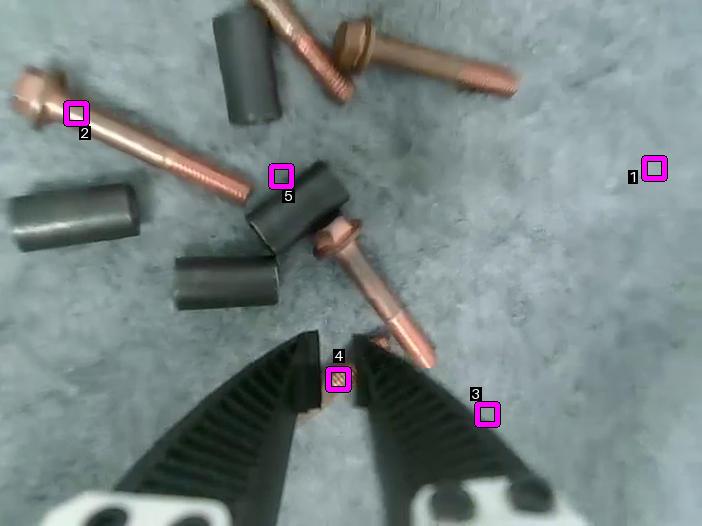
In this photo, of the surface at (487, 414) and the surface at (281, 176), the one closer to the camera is the surface at (281, 176).
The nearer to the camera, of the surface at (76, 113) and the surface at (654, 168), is the surface at (76, 113).
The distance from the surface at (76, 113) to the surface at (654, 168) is 23.6 cm.
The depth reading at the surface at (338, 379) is 19.0 cm.
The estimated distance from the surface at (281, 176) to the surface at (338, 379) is 8.0 cm.
